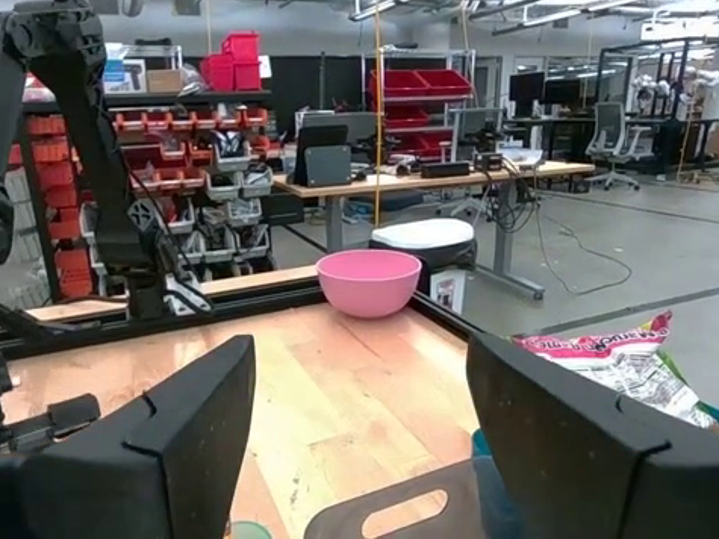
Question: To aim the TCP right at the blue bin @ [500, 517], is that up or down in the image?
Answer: down

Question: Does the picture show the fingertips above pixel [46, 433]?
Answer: yes

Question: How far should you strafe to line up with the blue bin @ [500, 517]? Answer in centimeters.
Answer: right: 10.6

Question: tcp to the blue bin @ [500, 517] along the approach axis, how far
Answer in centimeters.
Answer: 13.5

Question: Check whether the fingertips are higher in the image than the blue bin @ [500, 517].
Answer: yes

